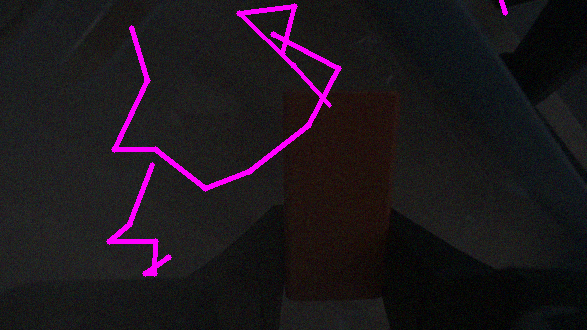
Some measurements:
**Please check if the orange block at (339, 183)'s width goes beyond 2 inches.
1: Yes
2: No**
2: No

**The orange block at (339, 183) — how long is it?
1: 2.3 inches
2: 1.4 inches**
1: 2.3 inches

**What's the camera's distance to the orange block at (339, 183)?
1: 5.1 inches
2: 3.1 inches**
2: 3.1 inches

